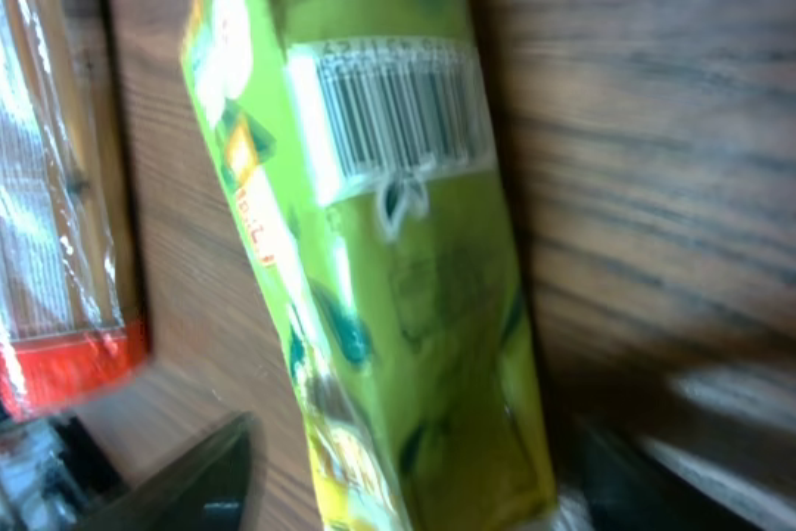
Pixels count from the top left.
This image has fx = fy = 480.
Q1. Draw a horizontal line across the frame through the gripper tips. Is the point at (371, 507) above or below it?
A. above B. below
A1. B. below

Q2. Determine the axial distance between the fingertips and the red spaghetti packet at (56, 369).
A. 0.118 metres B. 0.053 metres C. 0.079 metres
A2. A. 0.118 metres

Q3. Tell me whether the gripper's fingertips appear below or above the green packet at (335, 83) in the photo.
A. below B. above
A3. A. below

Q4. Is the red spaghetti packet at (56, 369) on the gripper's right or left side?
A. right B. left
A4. B. left

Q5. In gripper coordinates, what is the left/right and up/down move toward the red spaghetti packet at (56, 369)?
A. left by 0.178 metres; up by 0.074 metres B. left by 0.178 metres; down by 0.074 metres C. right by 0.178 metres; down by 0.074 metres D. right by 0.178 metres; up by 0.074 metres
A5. B. left by 0.178 metres; down by 0.074 metres

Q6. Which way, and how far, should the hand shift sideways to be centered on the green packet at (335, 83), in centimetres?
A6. Left by 1.2 centimetres

